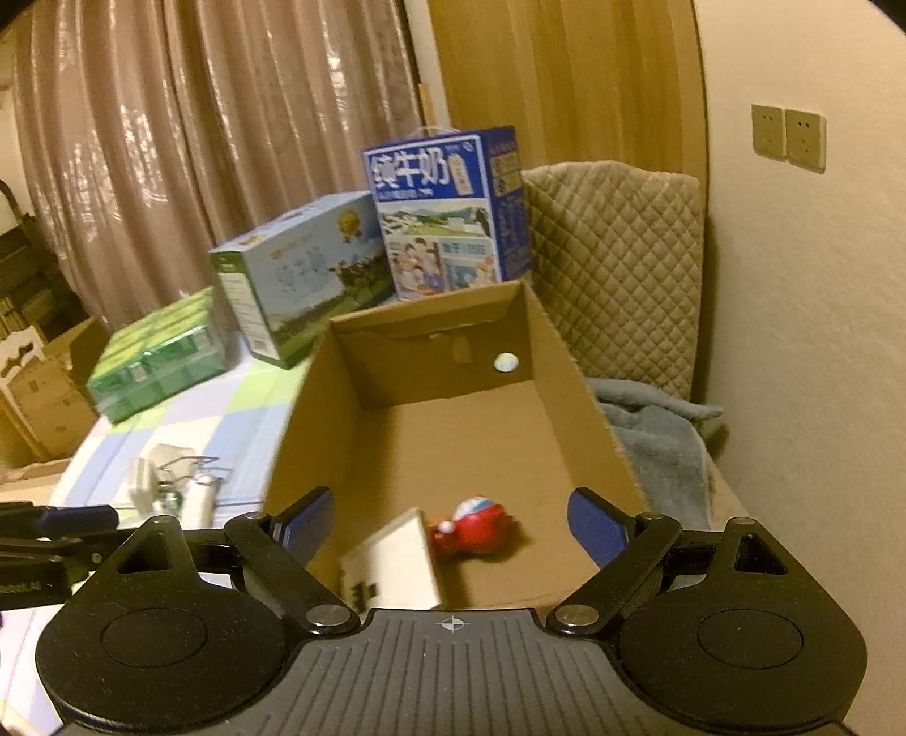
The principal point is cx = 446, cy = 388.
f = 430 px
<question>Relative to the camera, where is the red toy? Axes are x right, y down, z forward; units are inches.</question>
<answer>(0.8, 3.9, 11.9)</answer>
